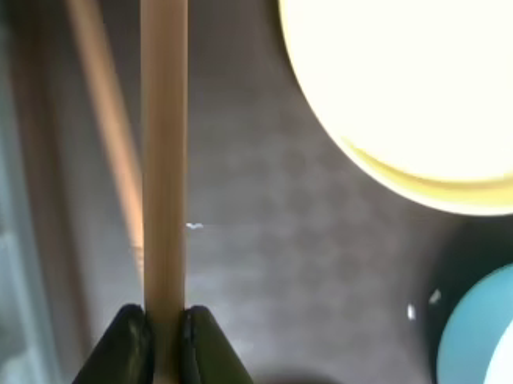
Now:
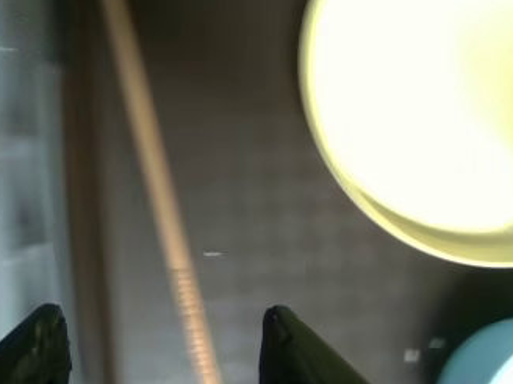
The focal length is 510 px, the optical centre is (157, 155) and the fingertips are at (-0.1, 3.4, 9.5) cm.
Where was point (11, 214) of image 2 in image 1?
out of view
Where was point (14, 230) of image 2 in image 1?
out of view
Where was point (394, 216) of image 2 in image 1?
[388, 169]
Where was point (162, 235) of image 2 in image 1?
[122, 191]
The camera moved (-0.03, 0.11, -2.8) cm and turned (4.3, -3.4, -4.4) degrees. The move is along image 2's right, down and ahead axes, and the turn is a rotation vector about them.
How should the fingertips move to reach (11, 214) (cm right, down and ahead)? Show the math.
Match in image 1: out of view, so can't triangulate
Depth ≈ 17.3 cm
Right of the camera = (x - centre x) · depth / focal length = (11 - 157) · 17.3 / 510 = -5.0 cm
Down from the camera = (y - centre y) · depth / focal length = (214 - 155) · 17.3 / 510 = 2.0 cm
From the fingertips = (right, down, depth) - fingertips = (-5.0, 2.0, 17.3) - (-0.1, 3.4, 9.5) = (-4.9, -1.4, 7.8) cm
Between the fingers? no
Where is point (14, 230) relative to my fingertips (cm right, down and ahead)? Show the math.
Match in image 1: out of view, so can't triangulate
Depth ≈ 17.4 cm
Right of the camera = (x - centre x) · depth / focal length = (14 - 157) · 17.4 / 510 = -4.9 cm
Down from the camera = (y - centre y) · depth / focal length = (230 - 155) · 17.4 / 510 = 2.6 cm
From the fingertips = (right, down, depth) - fingertips = (-4.9, 2.6, 17.4) - (-0.1, 3.4, 9.5) = (-4.8, -0.8, 7.9) cm
Between the fingers? no
